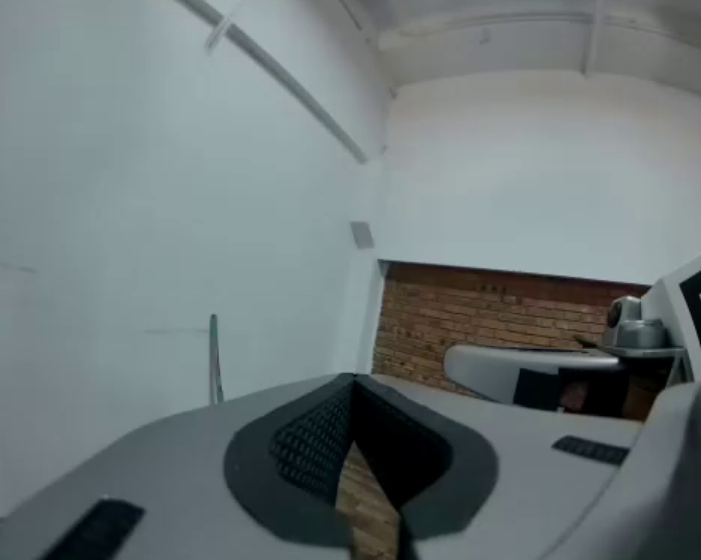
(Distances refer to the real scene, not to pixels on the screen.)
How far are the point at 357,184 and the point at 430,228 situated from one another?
22.89 inches

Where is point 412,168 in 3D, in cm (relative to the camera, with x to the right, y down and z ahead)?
(44.1, -78.3, 144.9)

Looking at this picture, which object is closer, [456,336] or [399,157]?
[456,336]

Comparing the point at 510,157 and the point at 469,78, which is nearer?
the point at 510,157

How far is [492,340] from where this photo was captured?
48.65 inches

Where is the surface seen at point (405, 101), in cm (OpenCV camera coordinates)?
(46.6, -150.0, 154.7)

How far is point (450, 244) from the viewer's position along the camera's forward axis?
1.286 meters

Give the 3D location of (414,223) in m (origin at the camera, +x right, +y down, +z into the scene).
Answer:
(0.415, -0.363, 1.409)

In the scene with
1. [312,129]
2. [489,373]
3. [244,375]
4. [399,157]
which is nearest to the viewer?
[489,373]

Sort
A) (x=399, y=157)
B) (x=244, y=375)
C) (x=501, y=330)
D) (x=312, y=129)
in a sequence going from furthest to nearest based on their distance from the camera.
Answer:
(x=399, y=157) → (x=501, y=330) → (x=312, y=129) → (x=244, y=375)

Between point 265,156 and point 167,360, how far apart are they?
0.903 m

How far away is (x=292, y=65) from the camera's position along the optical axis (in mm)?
785

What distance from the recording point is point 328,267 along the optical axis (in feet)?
4.426

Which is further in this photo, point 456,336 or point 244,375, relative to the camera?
point 456,336

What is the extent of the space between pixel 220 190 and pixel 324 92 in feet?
2.634

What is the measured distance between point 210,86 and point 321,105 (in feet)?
1.928

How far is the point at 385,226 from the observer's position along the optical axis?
1505 mm

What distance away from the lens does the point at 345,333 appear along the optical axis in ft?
4.991

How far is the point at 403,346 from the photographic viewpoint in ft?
4.960

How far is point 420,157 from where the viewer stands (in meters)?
1.427

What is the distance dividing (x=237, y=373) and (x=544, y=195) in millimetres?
1866

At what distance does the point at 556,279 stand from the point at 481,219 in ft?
1.949

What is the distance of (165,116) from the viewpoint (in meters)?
0.502
